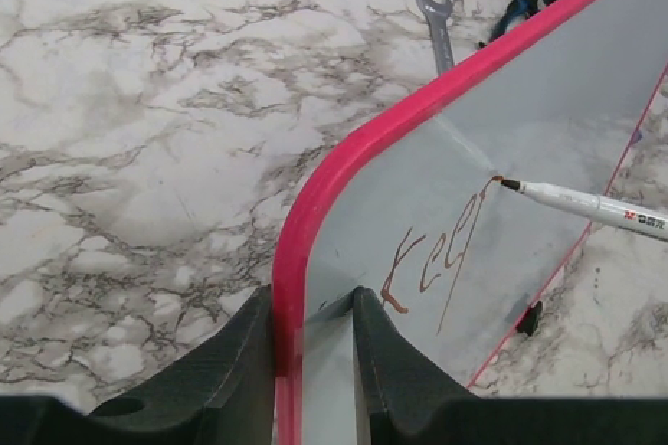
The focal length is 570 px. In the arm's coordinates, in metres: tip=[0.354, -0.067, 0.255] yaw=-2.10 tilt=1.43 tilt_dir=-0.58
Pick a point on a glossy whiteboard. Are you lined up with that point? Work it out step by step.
Glossy whiteboard: at (402, 216)
Where the gripper would land, going straight down: (316, 301)
Error right in the picture ≈ 0.017 m
Error up in the picture ≈ 0.020 m
Picture right, in the arm's axes = (cos(yaw), sin(yaw)) = (cos(-2.10), sin(-2.10)) = (-0.505, -0.863)
Picture up, in the arm's axes = (-sin(yaw), cos(yaw)) = (0.863, -0.505)
Move = error right * picture right + error up * picture up = 0.017 * (-0.505, -0.863) + 0.020 * (0.863, -0.505) = (0.009, -0.025) m
New position = tip + move = (0.354, -0.067) + (0.009, -0.025) = (0.363, -0.092) m
Length of the move = sqrt(0.009^2 + (-0.025)^2) = 0.027 m
Lined up (within 0.02 m)? 0.027 >= 0.02, so no
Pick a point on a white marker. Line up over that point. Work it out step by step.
White marker: at (603, 209)
Where the gripper would land, going straight down: (316, 301)
Error right in the picture ≈ 0.110 m
Error up in the picture ≈ 0.054 m
Picture right, in the arm's axes = (cos(yaw), sin(yaw)) = (cos(-2.10), sin(-2.10)) = (-0.505, -0.863)
Picture up, in the arm's axes = (-sin(yaw), cos(yaw)) = (0.863, -0.505)
Move = error right * picture right + error up * picture up = 0.110 * (-0.505, -0.863) + 0.054 * (0.863, -0.505) = (-0.009, -0.122) m
New position = tip + move = (0.354, -0.067) + (-0.009, -0.122) = (0.345, -0.189) m
Length of the move = sqrt((-0.009)^2 + (-0.122)^2) = 0.122 m
Lined up before moving (within 0.02 m)? 0.122 >= 0.02, so no
